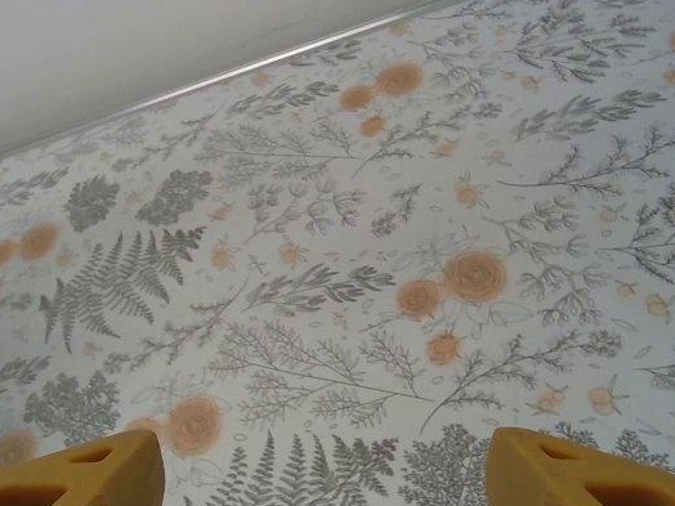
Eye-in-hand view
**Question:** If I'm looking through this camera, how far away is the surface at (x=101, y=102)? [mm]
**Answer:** ~568 mm

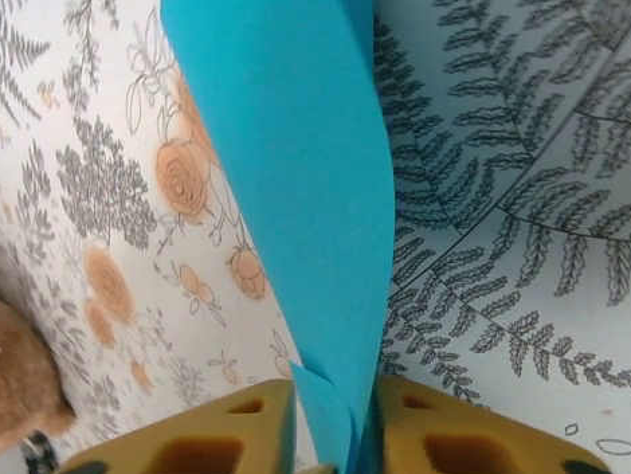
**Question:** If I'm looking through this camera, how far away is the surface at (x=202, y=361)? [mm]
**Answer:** ~227 mm

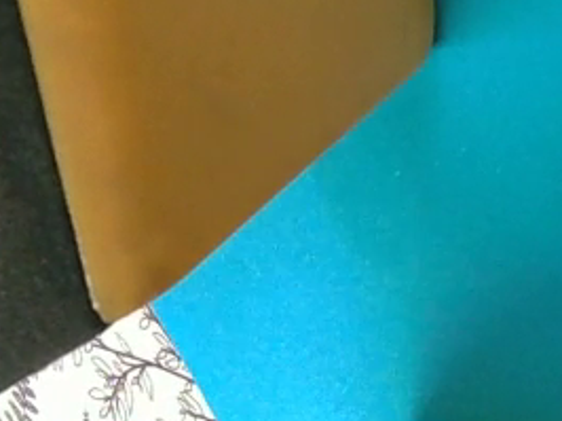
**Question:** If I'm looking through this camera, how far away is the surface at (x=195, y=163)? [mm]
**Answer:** ~58 mm

